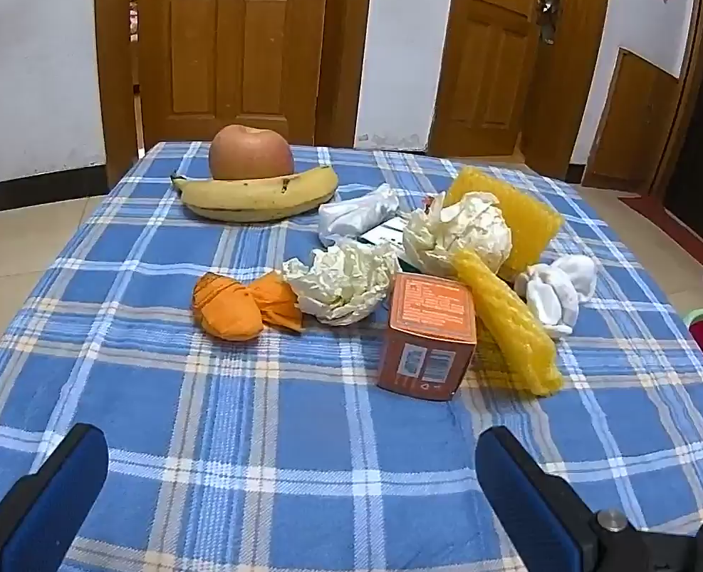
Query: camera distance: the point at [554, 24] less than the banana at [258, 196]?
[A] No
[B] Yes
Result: A
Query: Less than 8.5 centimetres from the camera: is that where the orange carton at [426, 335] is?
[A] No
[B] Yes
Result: A
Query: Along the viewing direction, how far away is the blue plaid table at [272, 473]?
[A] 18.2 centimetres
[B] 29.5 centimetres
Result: A
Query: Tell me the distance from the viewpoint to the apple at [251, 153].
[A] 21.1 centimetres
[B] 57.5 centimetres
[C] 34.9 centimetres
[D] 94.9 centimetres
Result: C
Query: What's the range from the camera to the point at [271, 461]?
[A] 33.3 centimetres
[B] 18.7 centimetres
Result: B
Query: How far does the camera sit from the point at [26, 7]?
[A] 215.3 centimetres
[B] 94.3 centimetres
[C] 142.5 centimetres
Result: B
